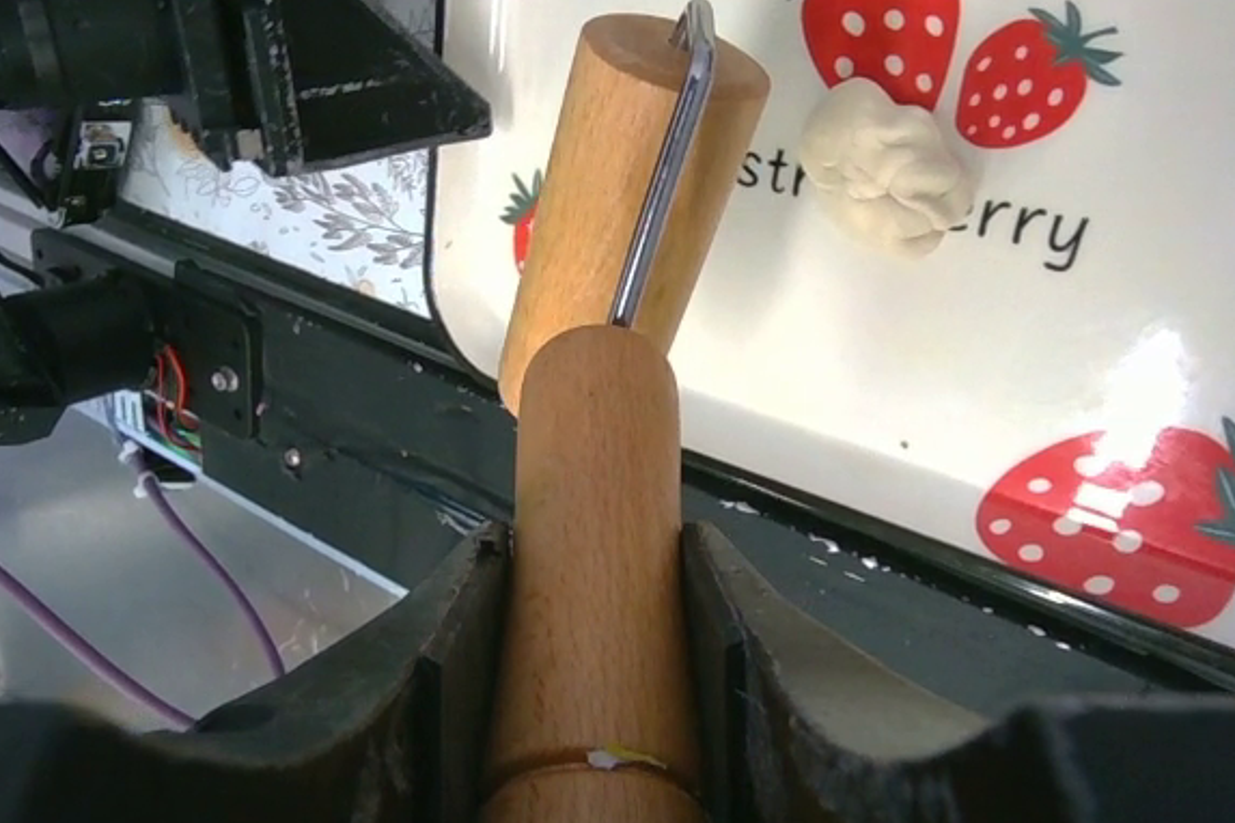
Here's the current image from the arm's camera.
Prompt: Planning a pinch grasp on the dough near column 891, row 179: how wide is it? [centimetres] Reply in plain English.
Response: That'd be about 5.1 centimeters.

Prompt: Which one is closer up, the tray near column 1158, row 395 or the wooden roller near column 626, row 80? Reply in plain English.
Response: The wooden roller is the nearer one.

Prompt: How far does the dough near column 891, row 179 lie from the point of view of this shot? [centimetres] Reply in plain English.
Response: About 25.7 centimeters.

